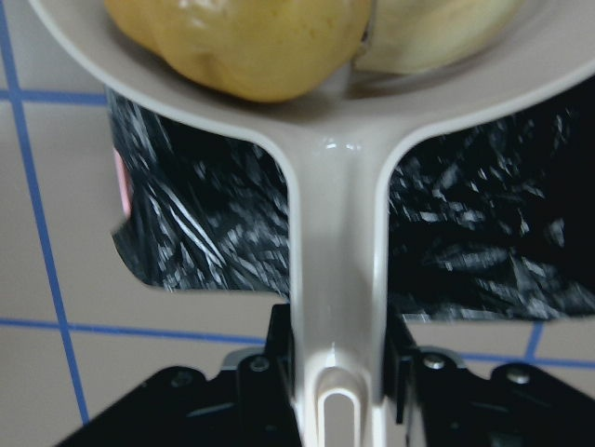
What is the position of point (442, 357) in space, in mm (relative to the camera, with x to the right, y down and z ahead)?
(35, 35, 112)

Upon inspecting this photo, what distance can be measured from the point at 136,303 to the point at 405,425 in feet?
1.194

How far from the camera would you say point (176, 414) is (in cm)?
9.5

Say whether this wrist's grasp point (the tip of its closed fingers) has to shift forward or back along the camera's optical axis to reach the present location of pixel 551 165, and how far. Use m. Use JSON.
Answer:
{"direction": "forward", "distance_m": 0.132}

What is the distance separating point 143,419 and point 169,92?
3.82 inches

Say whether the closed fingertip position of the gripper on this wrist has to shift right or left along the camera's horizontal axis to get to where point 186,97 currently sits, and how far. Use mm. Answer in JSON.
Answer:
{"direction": "left", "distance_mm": 50}

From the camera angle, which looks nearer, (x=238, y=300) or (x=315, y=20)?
(x=315, y=20)

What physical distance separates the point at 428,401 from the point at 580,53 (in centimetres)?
10.6

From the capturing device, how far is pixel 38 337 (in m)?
0.453

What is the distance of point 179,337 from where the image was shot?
0.439 meters

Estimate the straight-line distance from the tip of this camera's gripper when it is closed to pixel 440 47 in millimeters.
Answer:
110

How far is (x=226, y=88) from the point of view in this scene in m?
0.140

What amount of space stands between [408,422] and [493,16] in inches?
5.47

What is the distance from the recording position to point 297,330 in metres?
0.144

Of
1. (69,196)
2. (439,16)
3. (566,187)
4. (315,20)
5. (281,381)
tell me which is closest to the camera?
(281,381)

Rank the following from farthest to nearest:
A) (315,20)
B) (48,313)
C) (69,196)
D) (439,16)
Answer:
1. (48,313)
2. (69,196)
3. (439,16)
4. (315,20)

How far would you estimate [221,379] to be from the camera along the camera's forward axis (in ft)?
0.349

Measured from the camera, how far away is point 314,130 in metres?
0.144

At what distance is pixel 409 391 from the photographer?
11.1 cm

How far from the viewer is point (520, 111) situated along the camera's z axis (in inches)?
11.04

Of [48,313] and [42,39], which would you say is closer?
[42,39]

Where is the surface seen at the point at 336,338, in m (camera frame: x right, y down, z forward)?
(0.010, 0.039, 0.148)

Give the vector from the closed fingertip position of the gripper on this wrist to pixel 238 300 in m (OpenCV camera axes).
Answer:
(-0.075, 0.036, 0.258)

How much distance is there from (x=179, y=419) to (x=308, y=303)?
59mm

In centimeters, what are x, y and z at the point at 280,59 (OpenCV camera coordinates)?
(-0.8, -4.9, 13.1)

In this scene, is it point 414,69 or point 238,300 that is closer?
point 414,69

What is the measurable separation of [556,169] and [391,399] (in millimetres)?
233
